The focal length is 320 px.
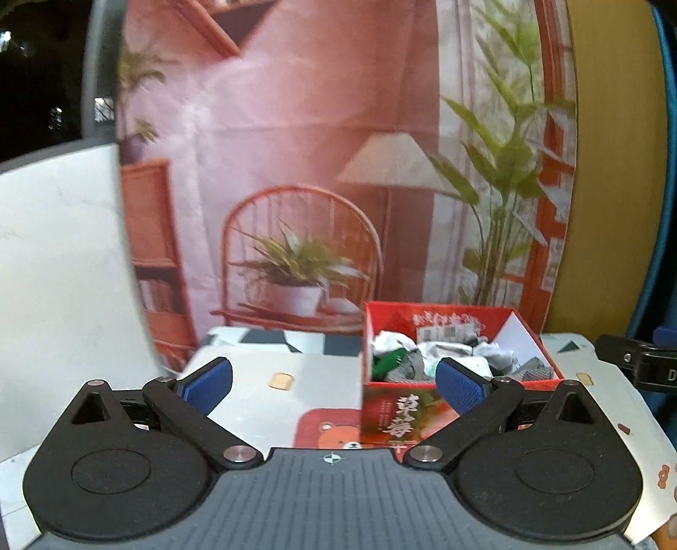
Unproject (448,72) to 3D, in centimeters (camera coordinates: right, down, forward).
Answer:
(25.0, -43.9, 52.9)

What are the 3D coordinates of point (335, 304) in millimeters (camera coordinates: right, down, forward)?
(9, 64, 772)

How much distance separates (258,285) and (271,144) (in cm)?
34.7

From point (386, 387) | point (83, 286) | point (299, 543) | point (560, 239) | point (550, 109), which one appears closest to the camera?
point (299, 543)

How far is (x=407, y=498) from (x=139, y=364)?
1.25 meters

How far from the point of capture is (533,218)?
24.46 inches

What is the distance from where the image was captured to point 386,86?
561 mm

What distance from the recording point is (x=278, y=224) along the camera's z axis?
0.71m

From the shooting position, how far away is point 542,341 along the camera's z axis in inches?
25.66

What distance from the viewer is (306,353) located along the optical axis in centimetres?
62.2

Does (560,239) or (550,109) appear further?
(560,239)

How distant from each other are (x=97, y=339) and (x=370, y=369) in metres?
0.96

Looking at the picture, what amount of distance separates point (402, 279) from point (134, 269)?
750 mm

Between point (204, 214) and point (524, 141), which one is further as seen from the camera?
point (204, 214)

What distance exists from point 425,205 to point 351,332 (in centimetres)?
36.6

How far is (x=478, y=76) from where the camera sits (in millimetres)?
519

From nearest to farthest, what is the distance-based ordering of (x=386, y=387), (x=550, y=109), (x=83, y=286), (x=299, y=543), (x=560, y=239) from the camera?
(x=299, y=543)
(x=386, y=387)
(x=550, y=109)
(x=560, y=239)
(x=83, y=286)

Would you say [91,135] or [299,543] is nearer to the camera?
[299,543]

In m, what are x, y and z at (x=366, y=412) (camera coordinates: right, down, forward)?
(0.046, 0.176, 0.384)

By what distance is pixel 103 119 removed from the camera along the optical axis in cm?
77.6

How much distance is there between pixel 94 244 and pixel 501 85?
1220 millimetres

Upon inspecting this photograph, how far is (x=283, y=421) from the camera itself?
17.76 inches

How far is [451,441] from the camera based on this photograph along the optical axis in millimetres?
61
